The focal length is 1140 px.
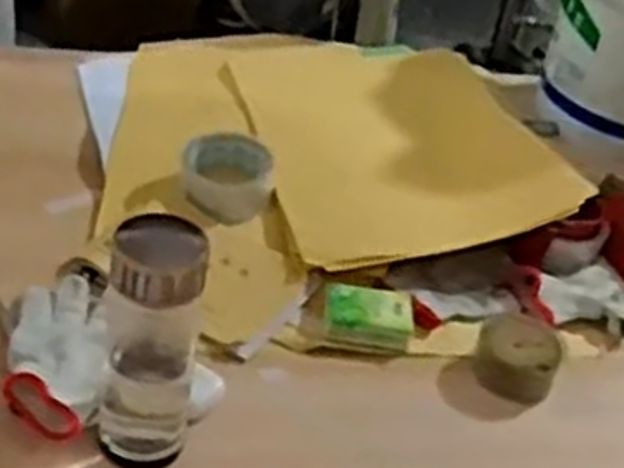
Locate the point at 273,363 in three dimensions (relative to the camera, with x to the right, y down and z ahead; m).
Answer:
(-0.032, 0.109, 0.951)

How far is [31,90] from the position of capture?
124.8 centimetres

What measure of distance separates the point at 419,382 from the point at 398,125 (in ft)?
1.150

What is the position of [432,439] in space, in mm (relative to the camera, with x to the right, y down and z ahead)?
(96, 164, 905)

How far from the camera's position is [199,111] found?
1.203 metres

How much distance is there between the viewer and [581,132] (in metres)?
1.337

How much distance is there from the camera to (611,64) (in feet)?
4.112

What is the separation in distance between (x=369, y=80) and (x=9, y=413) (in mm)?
616

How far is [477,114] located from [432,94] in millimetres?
72

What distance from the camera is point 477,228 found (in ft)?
3.476

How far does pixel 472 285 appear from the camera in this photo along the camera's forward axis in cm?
107.4

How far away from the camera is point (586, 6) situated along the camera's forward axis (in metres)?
1.251

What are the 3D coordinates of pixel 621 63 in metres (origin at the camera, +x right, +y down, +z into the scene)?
(0.330, -0.182, 1.246)

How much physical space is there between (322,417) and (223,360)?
9.7 cm

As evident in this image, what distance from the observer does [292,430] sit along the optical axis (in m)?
0.895

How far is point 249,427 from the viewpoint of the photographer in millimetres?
891
